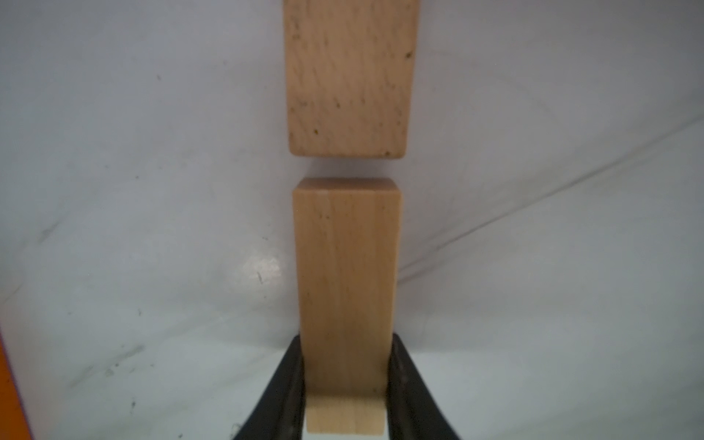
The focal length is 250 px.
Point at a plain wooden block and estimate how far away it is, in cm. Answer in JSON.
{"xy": [336, 343], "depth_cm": 7.5}
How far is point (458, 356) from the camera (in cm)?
9.8
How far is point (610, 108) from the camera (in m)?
0.07
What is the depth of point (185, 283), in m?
0.09
